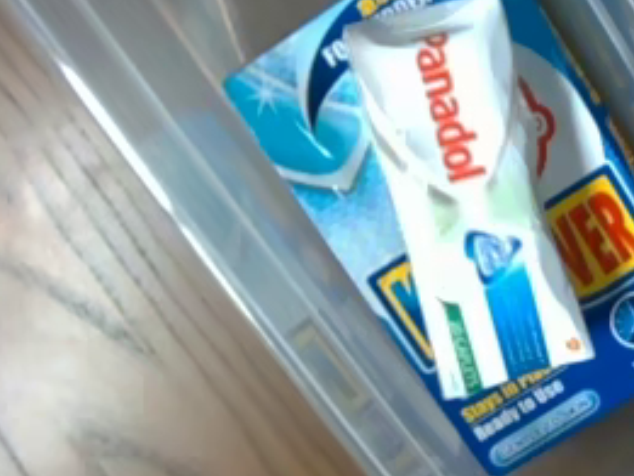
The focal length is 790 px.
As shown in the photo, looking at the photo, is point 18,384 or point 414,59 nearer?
point 414,59

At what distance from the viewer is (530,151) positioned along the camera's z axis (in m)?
0.240

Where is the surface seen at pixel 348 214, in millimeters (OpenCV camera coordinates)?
(12, -8, 274)

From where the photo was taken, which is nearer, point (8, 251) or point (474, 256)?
point (474, 256)

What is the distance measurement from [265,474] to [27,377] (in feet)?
0.339

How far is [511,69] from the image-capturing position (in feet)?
0.767

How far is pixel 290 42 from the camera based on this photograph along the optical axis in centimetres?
26.8

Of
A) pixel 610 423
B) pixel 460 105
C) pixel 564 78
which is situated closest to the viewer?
pixel 460 105

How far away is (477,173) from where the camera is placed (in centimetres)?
23.4

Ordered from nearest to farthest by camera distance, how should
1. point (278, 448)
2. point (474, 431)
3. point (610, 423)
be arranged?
point (474, 431) → point (610, 423) → point (278, 448)

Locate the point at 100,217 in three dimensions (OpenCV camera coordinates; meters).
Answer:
(-0.081, -0.008, 0.325)

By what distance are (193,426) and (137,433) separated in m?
0.024

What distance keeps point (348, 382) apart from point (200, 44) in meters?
0.141

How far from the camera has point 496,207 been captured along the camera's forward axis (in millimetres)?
234

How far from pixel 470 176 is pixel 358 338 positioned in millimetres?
105

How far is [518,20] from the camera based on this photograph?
25.8 cm

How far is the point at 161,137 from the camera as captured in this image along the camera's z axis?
1.033 feet

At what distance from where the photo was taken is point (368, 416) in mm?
320

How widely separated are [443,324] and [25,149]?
0.178 meters

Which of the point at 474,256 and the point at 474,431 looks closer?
the point at 474,256

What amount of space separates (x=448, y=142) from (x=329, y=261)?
93mm

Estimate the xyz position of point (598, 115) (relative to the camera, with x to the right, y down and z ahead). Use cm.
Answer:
(9.7, -4.3, 26.1)

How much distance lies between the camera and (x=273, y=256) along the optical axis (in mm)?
317
